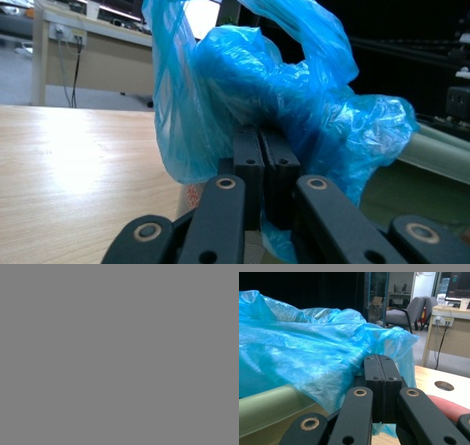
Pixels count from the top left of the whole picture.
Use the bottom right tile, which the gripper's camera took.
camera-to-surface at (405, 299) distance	4.70 m
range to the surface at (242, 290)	1.02 m
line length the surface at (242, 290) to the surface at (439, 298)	4.01 m
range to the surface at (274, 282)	1.15 m
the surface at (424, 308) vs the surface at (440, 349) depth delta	2.07 m
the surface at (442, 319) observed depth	1.37 m
